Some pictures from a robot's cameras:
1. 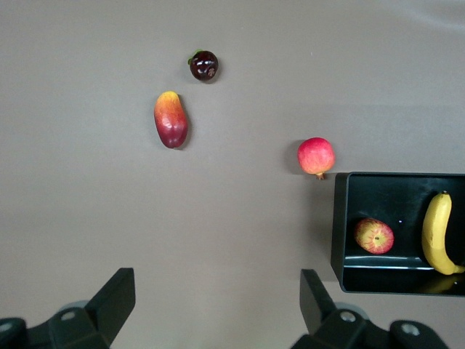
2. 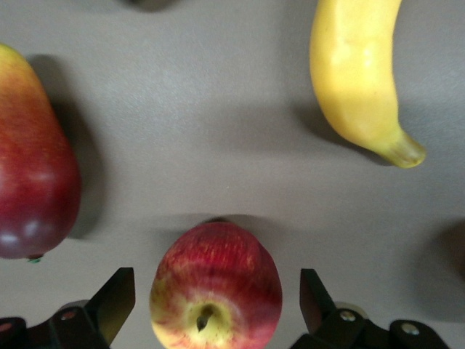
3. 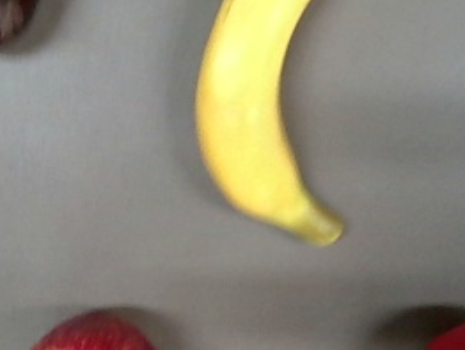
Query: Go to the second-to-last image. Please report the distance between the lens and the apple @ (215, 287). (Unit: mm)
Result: Approximately 132 mm
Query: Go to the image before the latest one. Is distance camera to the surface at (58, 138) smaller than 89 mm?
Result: No
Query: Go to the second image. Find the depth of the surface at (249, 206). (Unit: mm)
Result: Approximately 188 mm
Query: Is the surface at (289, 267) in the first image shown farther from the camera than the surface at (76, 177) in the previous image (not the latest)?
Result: Yes
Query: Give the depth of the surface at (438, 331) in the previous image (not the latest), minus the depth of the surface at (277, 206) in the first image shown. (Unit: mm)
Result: -451 mm
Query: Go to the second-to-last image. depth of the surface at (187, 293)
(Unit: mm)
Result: Approximately 134 mm
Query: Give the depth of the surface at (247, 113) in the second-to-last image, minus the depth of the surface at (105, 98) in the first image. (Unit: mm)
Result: -469 mm
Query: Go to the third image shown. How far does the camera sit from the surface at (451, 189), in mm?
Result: Approximately 345 mm
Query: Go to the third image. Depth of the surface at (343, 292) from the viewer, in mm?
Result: Approximately 350 mm
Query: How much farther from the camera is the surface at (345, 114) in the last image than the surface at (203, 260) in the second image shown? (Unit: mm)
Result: 203 mm
